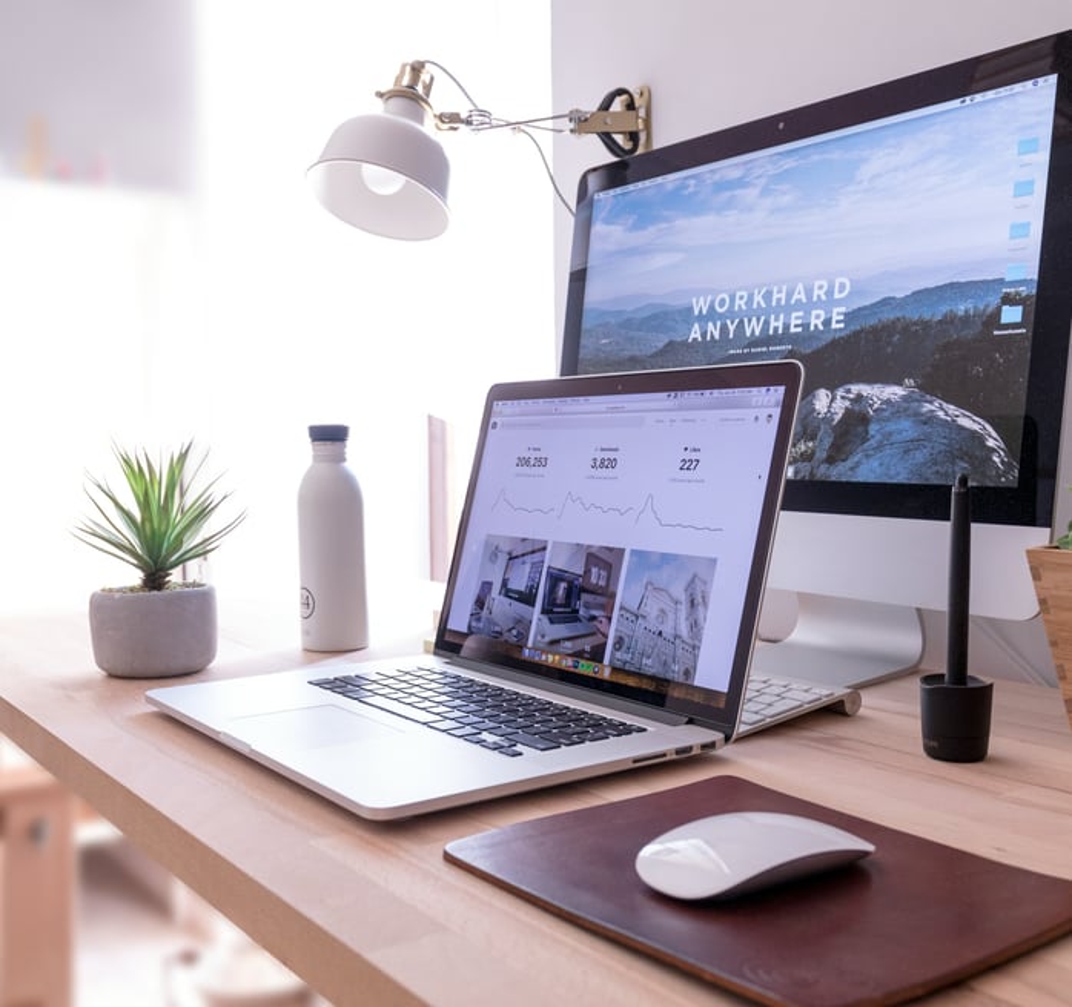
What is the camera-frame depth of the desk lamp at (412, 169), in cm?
128.5
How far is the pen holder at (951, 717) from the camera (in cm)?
68.8
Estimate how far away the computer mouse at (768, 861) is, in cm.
46.0
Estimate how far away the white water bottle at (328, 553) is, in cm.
105.7
